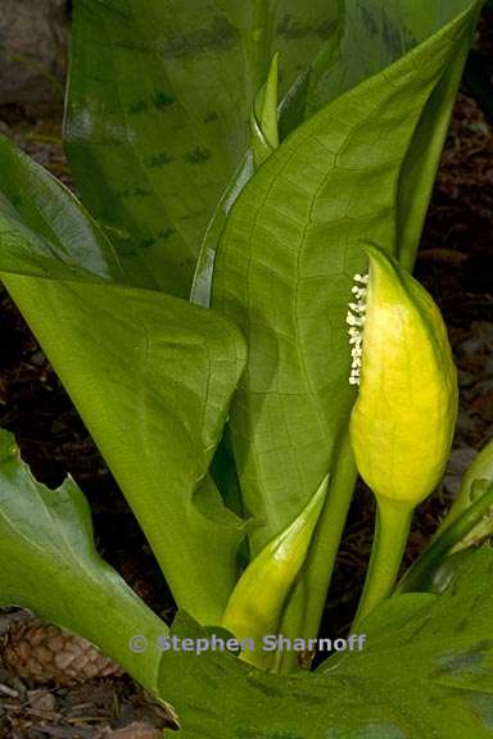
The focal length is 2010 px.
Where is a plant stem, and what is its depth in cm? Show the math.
Position in the image: (320, 560)
Edge pixels: (286, 670), (345, 431)
Size in the image = √((345 - 286)² + (670 - 431)²) = 246 px
Physical size ≈ 11.0 cm
Distance from the camera = focal length · physical size / size in the image = 2010 · 11.0 / 246 = 89.9 cm
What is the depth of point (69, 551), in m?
0.859
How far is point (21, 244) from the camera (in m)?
0.730
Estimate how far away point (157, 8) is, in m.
0.909
